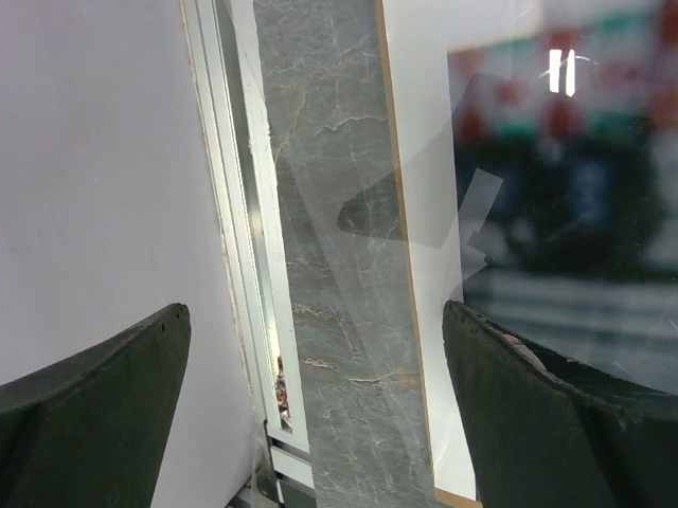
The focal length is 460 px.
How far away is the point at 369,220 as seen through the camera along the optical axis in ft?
0.53

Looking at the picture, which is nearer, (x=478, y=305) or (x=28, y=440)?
(x=28, y=440)

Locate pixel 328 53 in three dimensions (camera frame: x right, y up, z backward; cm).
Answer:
(-0.3, 6.3, -14.4)

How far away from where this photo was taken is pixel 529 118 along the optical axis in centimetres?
12.1

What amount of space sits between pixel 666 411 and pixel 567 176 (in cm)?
7.1

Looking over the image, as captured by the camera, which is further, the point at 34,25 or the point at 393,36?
the point at 34,25

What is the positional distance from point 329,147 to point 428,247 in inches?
1.87

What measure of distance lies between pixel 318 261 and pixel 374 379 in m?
0.05

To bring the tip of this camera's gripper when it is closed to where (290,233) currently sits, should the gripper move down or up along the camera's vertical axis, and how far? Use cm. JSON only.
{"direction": "up", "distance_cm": 2.7}

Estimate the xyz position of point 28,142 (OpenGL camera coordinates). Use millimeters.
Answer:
(-122, 44, -174)

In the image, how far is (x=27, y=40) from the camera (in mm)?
168

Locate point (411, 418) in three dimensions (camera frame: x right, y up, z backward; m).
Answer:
(0.029, -0.066, -0.185)

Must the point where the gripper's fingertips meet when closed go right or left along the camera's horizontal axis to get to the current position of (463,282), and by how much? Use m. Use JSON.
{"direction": "right", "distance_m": 0.048}

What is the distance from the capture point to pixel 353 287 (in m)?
0.17

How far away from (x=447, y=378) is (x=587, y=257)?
2.59 inches

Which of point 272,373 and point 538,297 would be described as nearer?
point 538,297

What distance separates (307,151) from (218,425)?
215 millimetres

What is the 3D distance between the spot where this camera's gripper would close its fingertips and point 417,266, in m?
0.04

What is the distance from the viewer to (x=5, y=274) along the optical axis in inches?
6.84

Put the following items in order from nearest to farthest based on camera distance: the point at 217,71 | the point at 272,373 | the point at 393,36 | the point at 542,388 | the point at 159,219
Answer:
the point at 542,388 < the point at 393,36 < the point at 217,71 < the point at 159,219 < the point at 272,373

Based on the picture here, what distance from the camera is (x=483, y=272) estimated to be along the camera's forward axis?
0.471ft

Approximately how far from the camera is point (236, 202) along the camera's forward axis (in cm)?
22.6

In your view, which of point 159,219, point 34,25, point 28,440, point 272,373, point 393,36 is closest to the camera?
point 28,440

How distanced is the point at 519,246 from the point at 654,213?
33 millimetres

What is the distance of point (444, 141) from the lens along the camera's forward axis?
0.445ft

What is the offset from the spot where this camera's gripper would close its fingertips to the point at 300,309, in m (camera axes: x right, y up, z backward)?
(-0.009, -0.005, -0.046)

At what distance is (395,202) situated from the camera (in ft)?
0.50
